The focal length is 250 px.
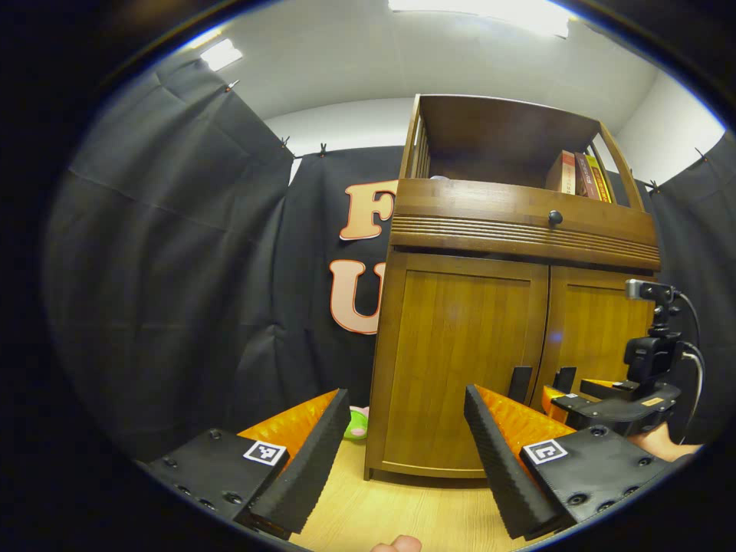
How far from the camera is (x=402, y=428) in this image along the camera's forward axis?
35.6cm

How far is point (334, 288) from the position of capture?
1.020 meters

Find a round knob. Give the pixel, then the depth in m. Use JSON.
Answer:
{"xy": [555, 218], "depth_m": 0.308}

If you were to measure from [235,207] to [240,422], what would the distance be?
95.2 cm

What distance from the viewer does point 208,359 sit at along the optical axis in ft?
2.192

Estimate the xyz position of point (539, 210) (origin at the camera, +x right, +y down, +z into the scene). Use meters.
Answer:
(0.289, -0.133, 0.333)

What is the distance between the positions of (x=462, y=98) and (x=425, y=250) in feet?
1.968

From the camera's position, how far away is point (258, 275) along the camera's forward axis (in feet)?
2.983

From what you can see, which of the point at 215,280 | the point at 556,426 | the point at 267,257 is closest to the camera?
the point at 556,426

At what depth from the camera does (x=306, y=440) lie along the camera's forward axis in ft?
0.277

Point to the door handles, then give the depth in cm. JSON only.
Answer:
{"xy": [520, 382], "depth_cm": 28.7}

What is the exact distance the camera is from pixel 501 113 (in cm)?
51.5

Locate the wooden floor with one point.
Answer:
[390, 514]

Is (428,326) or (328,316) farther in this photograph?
(328,316)

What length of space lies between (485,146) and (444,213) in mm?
590

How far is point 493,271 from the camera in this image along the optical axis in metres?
0.352

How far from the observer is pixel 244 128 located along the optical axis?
777 millimetres

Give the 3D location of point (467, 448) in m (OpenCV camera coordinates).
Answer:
(0.165, 0.359, 0.315)

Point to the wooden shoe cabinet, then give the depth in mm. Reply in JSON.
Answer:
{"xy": [513, 230], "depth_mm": 342}

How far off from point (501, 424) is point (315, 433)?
0.294ft

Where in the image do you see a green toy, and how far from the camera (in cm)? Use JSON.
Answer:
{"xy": [357, 422], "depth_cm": 58.7}

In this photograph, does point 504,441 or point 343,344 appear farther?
point 343,344
